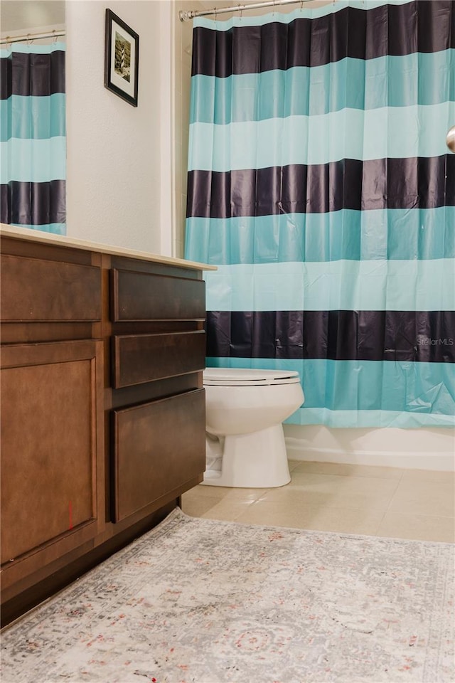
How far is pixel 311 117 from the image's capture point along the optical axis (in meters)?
2.72

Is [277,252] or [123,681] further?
[277,252]

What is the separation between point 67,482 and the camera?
1.34 metres

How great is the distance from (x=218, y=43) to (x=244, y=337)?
133cm

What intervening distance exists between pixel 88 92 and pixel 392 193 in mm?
1266

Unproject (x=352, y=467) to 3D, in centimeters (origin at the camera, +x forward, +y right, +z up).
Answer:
(276, 54, -55)

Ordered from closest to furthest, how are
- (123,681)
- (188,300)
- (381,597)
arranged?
(123,681), (381,597), (188,300)

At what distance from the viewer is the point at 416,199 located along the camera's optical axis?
2.60m

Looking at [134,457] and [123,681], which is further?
[134,457]

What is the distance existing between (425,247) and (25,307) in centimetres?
188

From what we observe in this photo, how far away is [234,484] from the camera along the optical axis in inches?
95.6

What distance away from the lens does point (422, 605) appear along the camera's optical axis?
1.41 meters

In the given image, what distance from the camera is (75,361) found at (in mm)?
1369

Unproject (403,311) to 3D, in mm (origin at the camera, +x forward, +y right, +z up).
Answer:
(2641, 731, 126)

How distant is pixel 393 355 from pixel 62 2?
1789mm

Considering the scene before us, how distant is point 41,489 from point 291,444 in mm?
1808

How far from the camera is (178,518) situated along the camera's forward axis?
6.59 feet

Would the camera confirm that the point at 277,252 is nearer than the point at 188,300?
No

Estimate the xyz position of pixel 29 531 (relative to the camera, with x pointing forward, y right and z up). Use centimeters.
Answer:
(122, -38, -36)

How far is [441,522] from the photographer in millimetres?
2014

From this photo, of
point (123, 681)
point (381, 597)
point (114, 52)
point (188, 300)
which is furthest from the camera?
point (114, 52)

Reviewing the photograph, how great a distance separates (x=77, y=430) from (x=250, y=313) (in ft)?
5.06

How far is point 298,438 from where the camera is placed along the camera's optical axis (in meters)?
2.91
